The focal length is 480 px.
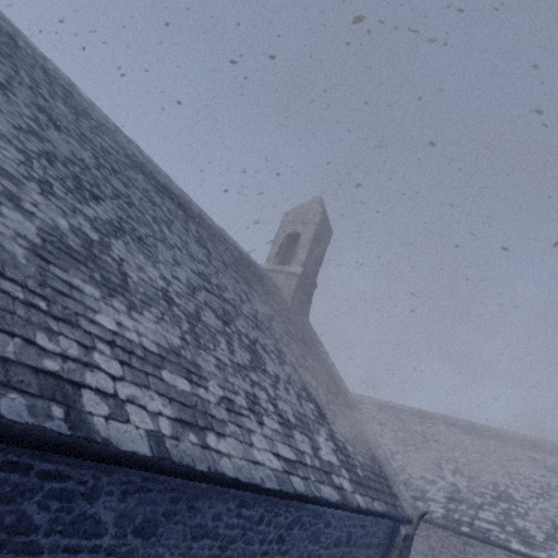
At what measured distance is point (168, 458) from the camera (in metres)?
5.02

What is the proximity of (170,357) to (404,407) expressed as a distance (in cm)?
2582

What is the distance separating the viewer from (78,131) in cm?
984

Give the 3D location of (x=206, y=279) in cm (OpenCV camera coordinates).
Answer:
(-145, 9, 1035)

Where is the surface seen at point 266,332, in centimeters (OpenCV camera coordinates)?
(-26, 137, 1187)

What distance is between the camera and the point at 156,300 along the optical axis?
296 inches

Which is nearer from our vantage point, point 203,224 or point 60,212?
point 60,212

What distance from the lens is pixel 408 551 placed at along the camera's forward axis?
12.2m

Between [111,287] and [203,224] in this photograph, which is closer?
[111,287]

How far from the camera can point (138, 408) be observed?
5244mm

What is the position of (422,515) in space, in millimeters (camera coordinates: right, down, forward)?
(4125, 6811, 12576)

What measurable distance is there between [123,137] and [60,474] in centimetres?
948

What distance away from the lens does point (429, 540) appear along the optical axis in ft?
63.9

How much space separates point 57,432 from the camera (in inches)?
158

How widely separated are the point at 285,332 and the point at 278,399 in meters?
4.45

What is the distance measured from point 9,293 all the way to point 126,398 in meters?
1.46

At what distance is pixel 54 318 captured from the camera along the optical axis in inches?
201

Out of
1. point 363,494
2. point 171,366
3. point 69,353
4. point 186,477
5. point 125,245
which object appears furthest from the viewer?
point 363,494

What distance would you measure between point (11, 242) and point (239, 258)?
9.49 meters

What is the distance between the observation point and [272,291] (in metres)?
15.8

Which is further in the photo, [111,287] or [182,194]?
[182,194]

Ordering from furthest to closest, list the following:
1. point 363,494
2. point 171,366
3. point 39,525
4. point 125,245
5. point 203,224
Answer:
point 203,224, point 363,494, point 125,245, point 171,366, point 39,525

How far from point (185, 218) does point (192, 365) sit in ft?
19.6
